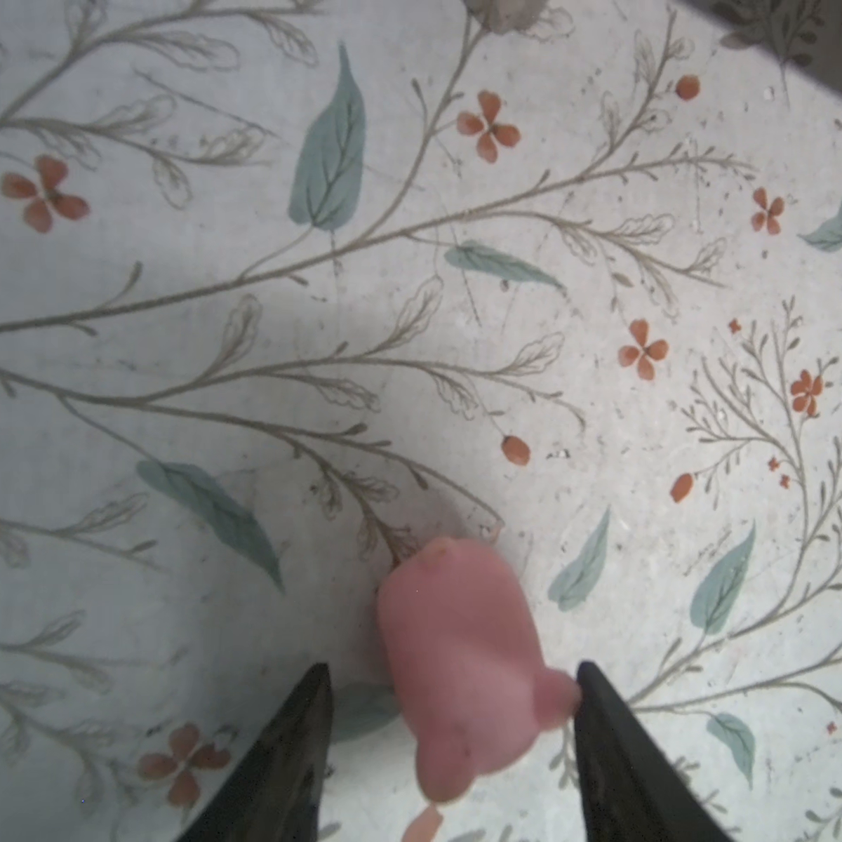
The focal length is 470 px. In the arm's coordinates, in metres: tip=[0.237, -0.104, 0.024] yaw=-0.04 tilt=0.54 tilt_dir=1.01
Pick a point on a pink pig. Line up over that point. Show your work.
Pink pig: pixel (480, 694)
Going straight down, the gripper lands at: (447, 695)
Gap right in the picture: about 0.003 m
Gap up in the picture: about 0.006 m
Picture right, in the arm's axes = (cos(yaw), sin(yaw)) = (cos(-0.04), sin(-0.04)) = (0.999, -0.040)
Picture up, in the arm's axes = (-sin(yaw), cos(yaw)) = (0.040, 0.999)
Move = gap right * picture right + gap up * picture up = 0.003 * (0.999, -0.040) + 0.006 * (0.040, 0.999) = (0.003, 0.006) m
Goal = tip + move = (0.237, -0.104) + (0.003, 0.006) = (0.240, -0.098) m
Length of the move = sqrt(0.003^2 + 0.006^2) = 0.007 m
Lined up before moving (within 0.02 m)? 0.007 < 0.02, so yes
